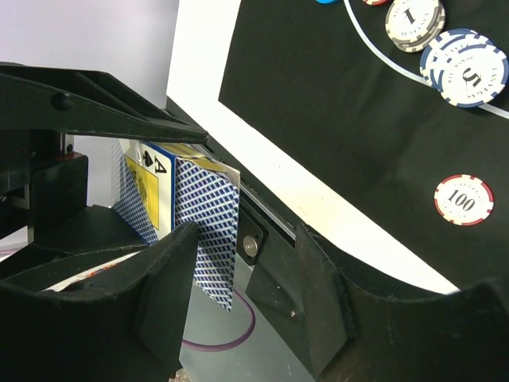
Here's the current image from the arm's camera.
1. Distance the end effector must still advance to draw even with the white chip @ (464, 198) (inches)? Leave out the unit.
2.6
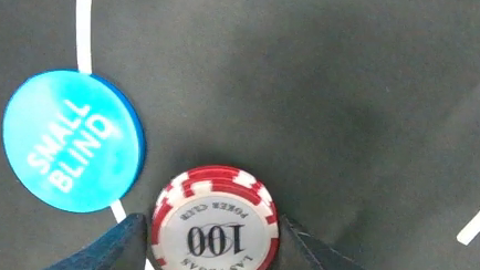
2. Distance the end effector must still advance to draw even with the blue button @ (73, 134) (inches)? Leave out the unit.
0.9
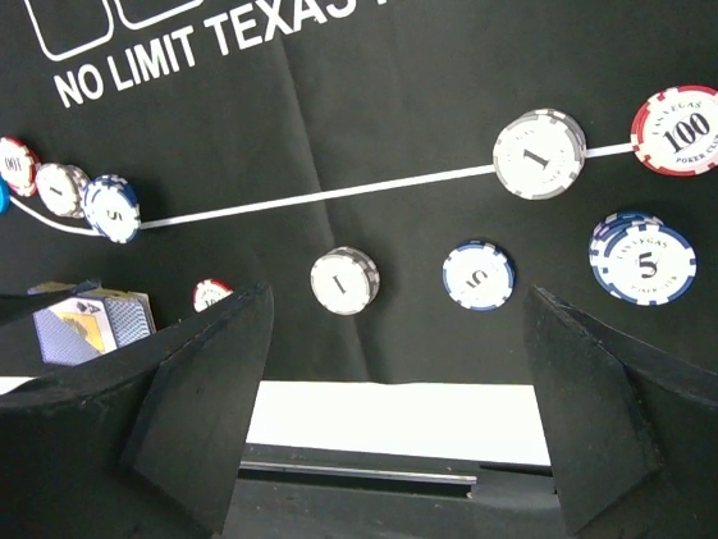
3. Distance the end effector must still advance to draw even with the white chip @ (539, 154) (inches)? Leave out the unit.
3.8
